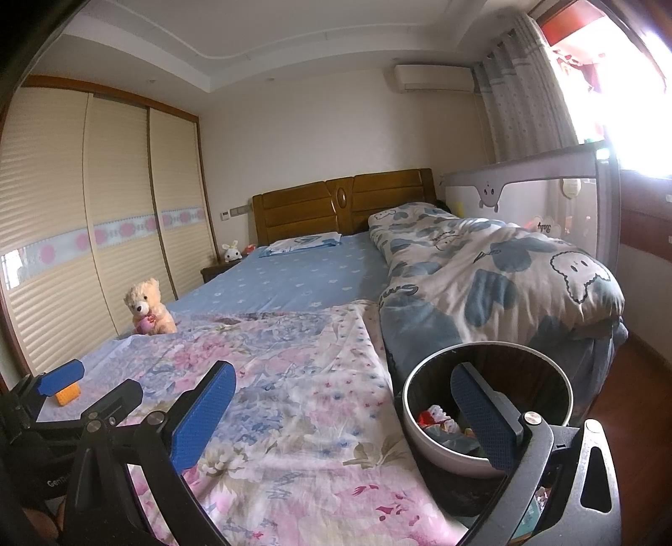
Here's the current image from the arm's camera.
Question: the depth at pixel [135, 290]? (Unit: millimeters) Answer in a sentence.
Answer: In camera coordinates, pixel [135, 290] has a depth of 618 mm.

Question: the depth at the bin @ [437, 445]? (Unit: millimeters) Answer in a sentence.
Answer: In camera coordinates, the bin @ [437, 445] has a depth of 184 mm.

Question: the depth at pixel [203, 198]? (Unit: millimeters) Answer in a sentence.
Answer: In camera coordinates, pixel [203, 198] has a depth of 2465 mm.

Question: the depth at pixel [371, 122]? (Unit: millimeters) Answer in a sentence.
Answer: In camera coordinates, pixel [371, 122] has a depth of 2155 mm.

